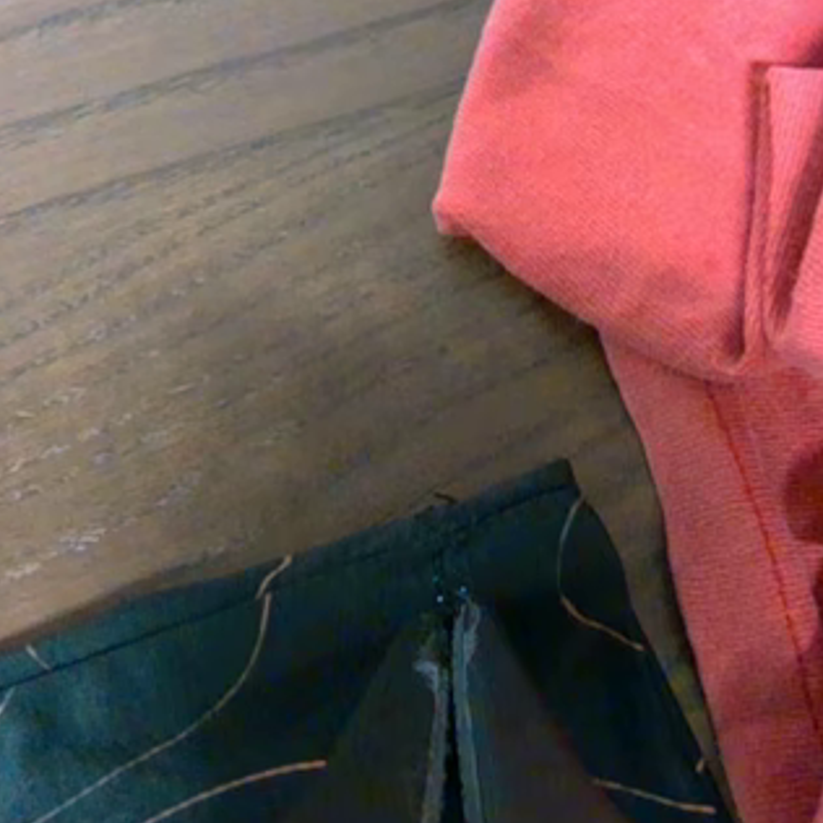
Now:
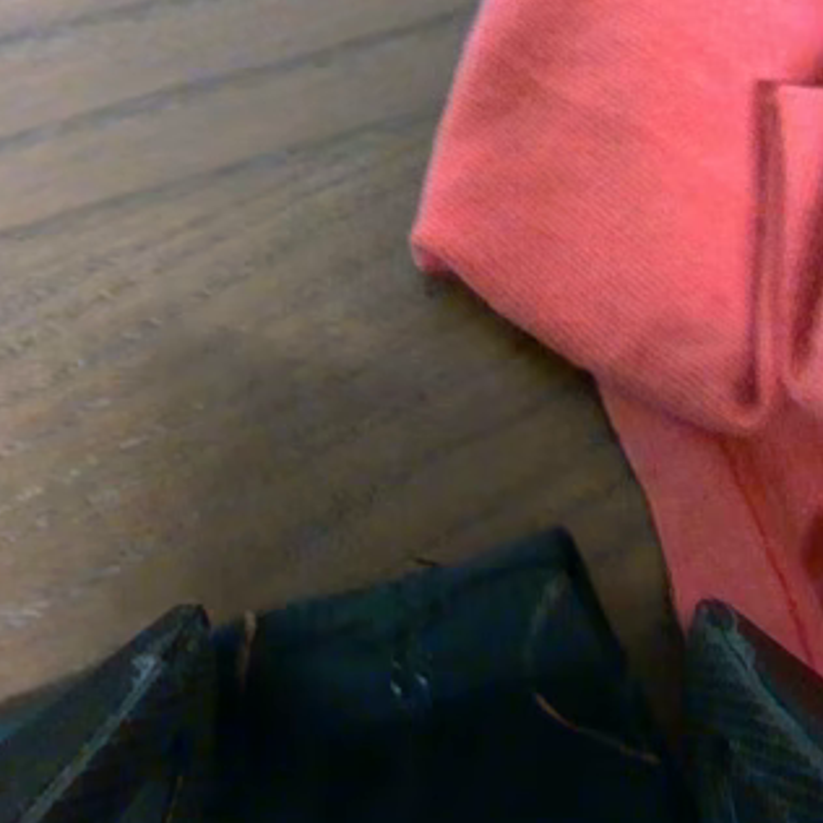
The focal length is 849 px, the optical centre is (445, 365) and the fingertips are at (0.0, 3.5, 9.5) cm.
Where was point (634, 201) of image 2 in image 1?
[636, 172]
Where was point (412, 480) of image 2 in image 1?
[433, 424]
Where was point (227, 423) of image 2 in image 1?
[266, 372]
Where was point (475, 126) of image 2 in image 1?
[492, 102]
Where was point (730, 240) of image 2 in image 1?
[722, 208]
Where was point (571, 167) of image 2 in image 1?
[580, 141]
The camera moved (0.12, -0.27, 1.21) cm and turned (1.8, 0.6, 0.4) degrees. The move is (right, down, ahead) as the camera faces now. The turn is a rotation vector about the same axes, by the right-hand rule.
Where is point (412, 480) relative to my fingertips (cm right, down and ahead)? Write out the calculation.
In image 1: (433, 424)
Lens distortion: small
With the camera's turn undone = (433, 424) rotated by (-1.8, -0.6, -0.4) degrees = (425, 451)
Disparity in y = 451 − 480 = -29 px
Pixels from centre = 451 − 365 = 86 px
Depth = (focal length × move down − pixels from centre × move ahead) / disparity = (849 × (-0.27) − 86 × 1.21) / (-29) = (-229.23 − 104.06) / (-29) = -333.29 / (-29) = 11.5 cm
Right of the camera = (x − centre x) × depth / focal length = (412 − 445) × 11.5 / 849 = -0.4 cm
Down from the camera = (y − centre y) × depth / focal length = (480 − 365) × 11.5 / 849 = 1.6 cm
From the fingertips = (right, down, depth) − fingertips = (-0.4, 1.6, 11.5) − (0.0, 3.5, 9.5) = (-0.4, -1.9, 2.0) cm
Between the fingers? no
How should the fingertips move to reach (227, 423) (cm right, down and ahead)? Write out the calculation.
In image 1: (266, 372)
Lens distortion: small
With the camera's turn undone = (266, 372) rotated by (-1.8, -0.6, -0.4) degrees = (257, 400)
Disparity in x = 257 − 227 = 30 px
Pixels from centre = 257 − 445 = -188 px
Depth = (focal length × move right − pixels from centre × move ahead) / disparity = (849 × 0.12 − (-188) × 1.21) / 30 = (101.88 − (-227.48)) / 30 = 329.36 / 30 = 11.0 cm
Right of the camera = (x − centre x) × depth / focal length = (227 − 445) × 11.0 / 849 = -2.8 cm
Down from the camera = (y − centre y) × depth / focal length = (423 − 365) × 11.0 / 849 = 0.8 cm
From the fingertips = (right, down, depth) − fingertips = (-2.8, 0.8, 11.0) − (0.0, 3.5, 9.5) = (-2.8, -2.7, 1.5) cm
Between the fingers? no
